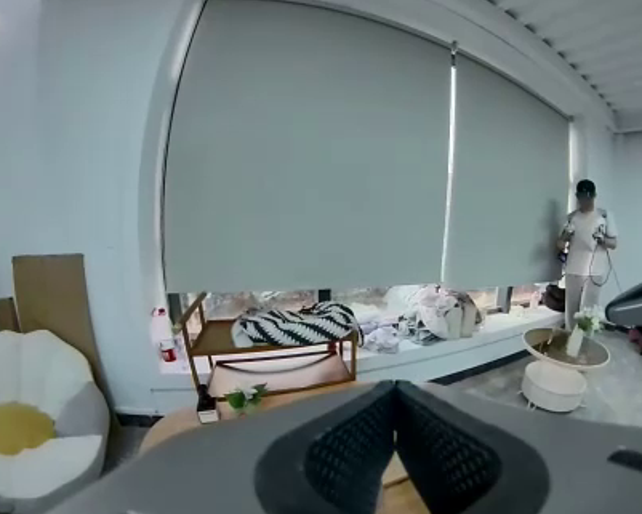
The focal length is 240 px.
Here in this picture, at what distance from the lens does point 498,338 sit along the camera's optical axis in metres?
1.491

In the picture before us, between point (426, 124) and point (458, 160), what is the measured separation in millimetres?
351

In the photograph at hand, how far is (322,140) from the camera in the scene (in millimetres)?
1332

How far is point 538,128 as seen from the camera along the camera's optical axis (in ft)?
4.971

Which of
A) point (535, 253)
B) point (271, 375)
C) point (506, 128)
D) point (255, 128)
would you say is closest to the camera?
point (271, 375)

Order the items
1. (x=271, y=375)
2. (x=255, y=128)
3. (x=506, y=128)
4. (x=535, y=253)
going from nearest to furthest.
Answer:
(x=271, y=375), (x=255, y=128), (x=506, y=128), (x=535, y=253)

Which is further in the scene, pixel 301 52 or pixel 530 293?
pixel 530 293

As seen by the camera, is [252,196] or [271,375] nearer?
[271,375]

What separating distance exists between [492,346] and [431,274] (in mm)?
817

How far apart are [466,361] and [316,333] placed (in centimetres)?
129.5

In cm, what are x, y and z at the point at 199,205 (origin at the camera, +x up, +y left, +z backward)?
(26.9, 65.7, -129.9)

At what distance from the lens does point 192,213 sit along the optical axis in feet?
4.268

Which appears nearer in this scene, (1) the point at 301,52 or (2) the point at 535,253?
(1) the point at 301,52

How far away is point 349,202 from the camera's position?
1.402m

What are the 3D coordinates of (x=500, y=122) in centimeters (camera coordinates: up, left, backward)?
(114.2, -137.3, -145.3)

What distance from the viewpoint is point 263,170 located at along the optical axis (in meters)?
1.319

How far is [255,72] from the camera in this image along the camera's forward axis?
4.030 ft

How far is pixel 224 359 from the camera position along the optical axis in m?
1.232

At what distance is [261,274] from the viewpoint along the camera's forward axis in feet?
4.564

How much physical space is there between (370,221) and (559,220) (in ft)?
6.994

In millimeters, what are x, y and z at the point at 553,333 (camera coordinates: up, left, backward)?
(-560, -1594, -1139)

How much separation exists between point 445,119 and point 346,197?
927mm

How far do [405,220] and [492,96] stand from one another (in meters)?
1.330
